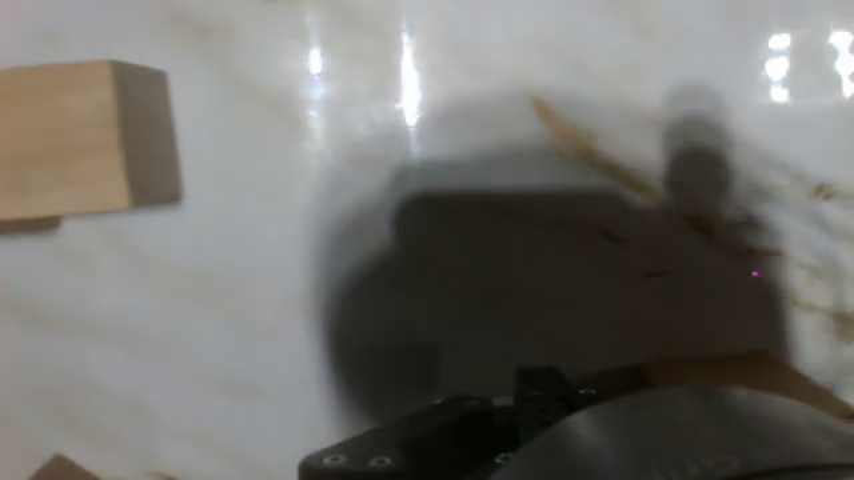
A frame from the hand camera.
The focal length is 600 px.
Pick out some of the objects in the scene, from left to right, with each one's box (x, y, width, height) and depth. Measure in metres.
- wooden block: [0, 61, 180, 159]; 0.196 m
- wooden block: [640, 353, 214, 66]; 0.255 m

